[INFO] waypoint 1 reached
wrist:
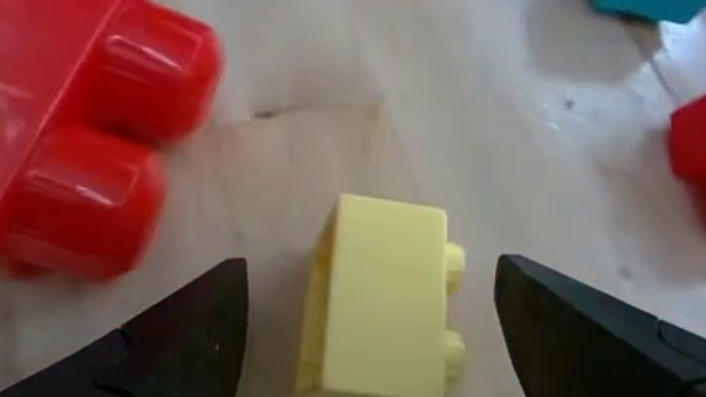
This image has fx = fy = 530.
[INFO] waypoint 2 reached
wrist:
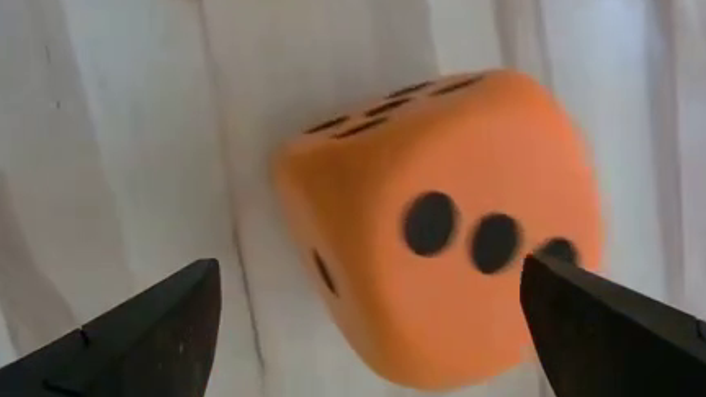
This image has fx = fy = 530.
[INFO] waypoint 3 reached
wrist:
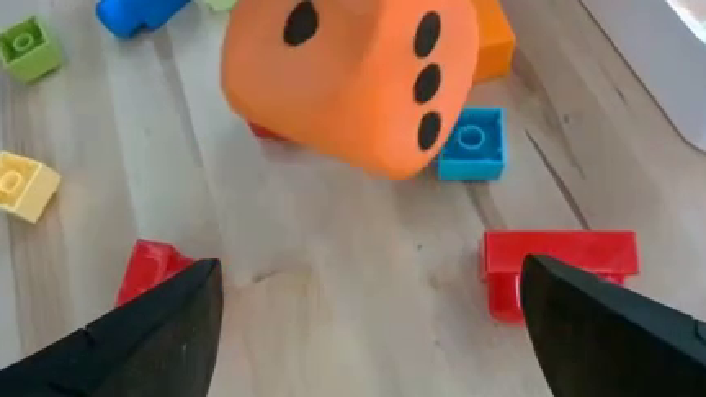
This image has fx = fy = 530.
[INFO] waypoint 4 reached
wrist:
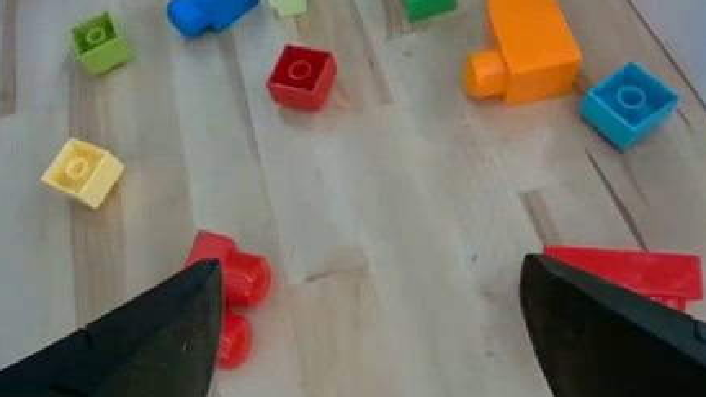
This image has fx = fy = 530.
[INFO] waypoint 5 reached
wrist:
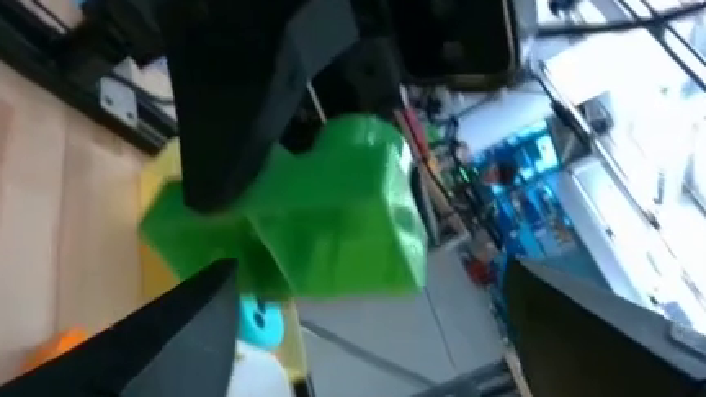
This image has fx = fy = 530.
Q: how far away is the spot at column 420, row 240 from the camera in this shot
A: About 0.126 m.
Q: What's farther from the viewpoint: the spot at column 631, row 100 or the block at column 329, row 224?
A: The spot at column 631, row 100.
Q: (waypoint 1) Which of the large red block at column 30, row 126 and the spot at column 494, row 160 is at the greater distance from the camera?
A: The spot at column 494, row 160.
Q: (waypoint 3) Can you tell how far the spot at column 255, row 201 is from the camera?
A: About 0.295 m.
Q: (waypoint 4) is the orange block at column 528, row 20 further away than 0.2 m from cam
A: Yes.
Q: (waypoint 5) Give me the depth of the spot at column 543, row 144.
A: About 4.531 m.
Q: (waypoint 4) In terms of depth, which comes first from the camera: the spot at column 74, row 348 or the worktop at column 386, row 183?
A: The spot at column 74, row 348.
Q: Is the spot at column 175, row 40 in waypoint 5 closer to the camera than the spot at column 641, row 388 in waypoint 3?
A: No.
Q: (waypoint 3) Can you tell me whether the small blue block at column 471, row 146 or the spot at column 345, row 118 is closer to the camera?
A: The spot at column 345, row 118.
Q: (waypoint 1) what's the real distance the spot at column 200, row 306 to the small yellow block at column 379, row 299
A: About 0.028 m.
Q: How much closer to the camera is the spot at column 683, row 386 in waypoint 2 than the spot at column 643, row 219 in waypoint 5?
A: 4.222 m.
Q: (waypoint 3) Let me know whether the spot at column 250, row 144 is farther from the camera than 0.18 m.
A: Yes.
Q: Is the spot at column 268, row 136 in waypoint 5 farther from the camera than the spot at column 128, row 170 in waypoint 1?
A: Yes.
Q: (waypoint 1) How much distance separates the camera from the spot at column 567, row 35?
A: About 0.165 m.
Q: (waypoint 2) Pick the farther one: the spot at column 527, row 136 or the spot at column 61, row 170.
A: The spot at column 61, row 170.
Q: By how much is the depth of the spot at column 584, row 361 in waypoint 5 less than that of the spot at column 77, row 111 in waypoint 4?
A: 0.277 m.
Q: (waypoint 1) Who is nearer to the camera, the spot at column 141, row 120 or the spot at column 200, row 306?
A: The spot at column 200, row 306.
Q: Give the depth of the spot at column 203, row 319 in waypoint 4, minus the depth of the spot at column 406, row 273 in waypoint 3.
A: -0.178 m.
